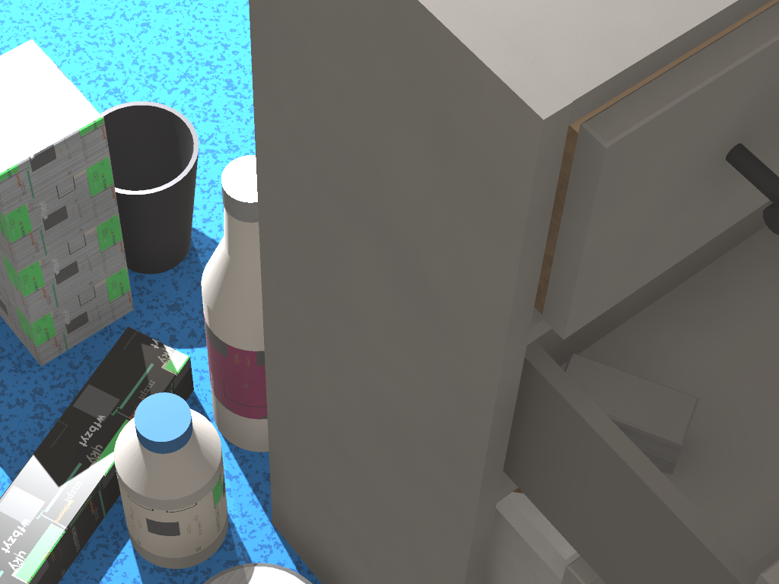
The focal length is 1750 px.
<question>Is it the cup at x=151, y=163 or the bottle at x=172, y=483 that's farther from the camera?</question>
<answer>cup</answer>
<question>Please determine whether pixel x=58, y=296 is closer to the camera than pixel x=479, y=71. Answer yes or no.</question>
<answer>No</answer>
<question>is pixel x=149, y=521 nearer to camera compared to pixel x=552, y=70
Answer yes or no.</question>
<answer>No</answer>
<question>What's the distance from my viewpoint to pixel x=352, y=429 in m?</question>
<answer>0.819</answer>
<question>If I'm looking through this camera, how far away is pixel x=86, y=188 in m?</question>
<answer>0.982</answer>
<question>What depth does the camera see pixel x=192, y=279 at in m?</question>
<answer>1.121</answer>
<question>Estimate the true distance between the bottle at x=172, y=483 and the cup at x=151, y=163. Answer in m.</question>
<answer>0.259</answer>
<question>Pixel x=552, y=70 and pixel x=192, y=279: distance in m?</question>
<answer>0.612</answer>
